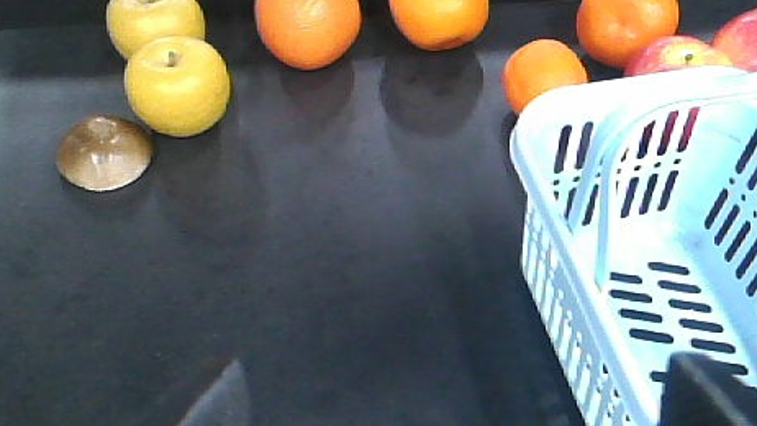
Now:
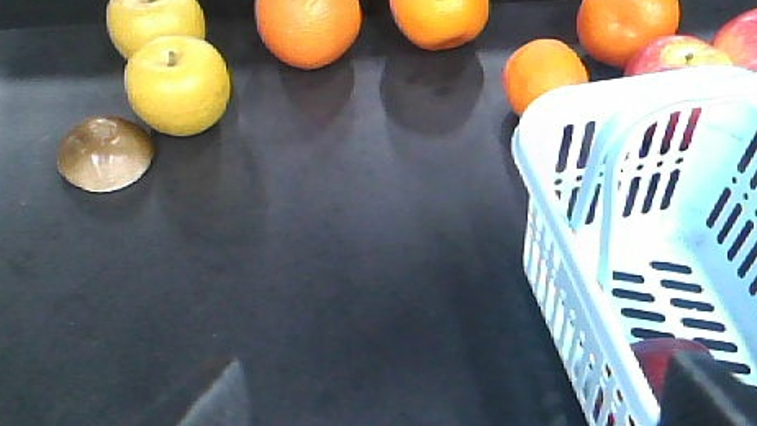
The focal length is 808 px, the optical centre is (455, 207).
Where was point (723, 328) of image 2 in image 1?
[721, 329]
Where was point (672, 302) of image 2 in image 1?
[670, 303]
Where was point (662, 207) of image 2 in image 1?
[660, 208]
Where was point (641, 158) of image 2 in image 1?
[639, 158]
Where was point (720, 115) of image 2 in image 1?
[718, 116]
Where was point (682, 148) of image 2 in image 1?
[680, 149]
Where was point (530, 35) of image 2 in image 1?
[529, 35]
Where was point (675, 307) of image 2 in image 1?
[673, 308]
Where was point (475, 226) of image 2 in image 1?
[475, 227]
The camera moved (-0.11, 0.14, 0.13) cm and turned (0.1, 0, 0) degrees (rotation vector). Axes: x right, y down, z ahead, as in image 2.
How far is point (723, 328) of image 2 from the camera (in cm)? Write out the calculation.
Same point in image 1: (721, 329)
Lens distortion: small
With the camera's turn undone = (721, 329) rotated by (-0.1, 0, 0) degrees = (721, 330)
Parallax in x = 721 - 723 = -2 px, too small to triangulate
Depth by eye ≈ 58.8 cm
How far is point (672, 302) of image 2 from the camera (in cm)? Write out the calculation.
Same point in image 1: (670, 303)
Lens distortion: small
With the camera's turn undone = (670, 303) rotated by (-0.1, 0, 0) degrees = (670, 304)
Parallax in x = 670 - 672 = -2 px, too small to triangulate
Depth by eye ≈ 60.1 cm
